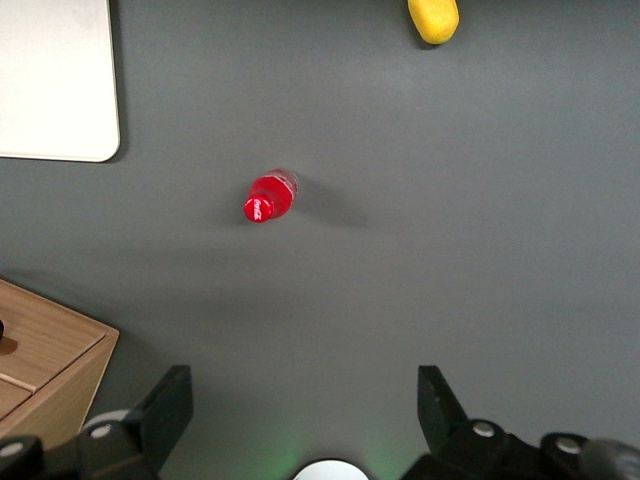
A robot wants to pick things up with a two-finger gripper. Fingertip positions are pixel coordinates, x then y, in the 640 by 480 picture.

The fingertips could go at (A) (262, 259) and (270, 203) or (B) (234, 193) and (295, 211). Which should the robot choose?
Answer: B

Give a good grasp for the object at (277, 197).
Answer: [[249, 184], [287, 219]]

